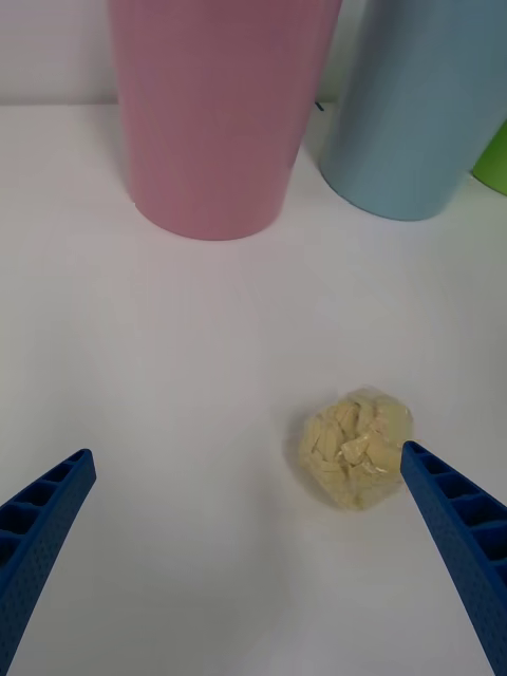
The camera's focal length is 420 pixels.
**Is pixel x=372, y=100 or pixel x=95, y=333 the nearer one?**
Pixel x=95, y=333.

**Which is nearest the camera out of pixel x=404, y=112 and pixel x=44, y=377?**
Pixel x=44, y=377.

**What's the camera depth reading for pixel x=382, y=515? A rough figure will do.**
Roughly 26 cm.

